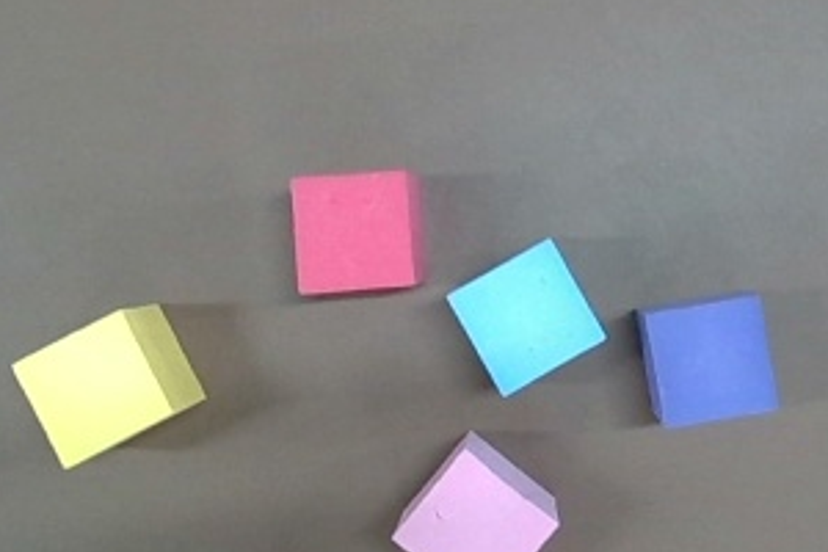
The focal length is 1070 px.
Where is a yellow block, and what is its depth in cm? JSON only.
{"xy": [117, 376], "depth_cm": 53.6}
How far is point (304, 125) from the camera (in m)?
0.60
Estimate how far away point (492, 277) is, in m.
0.54
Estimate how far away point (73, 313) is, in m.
0.59
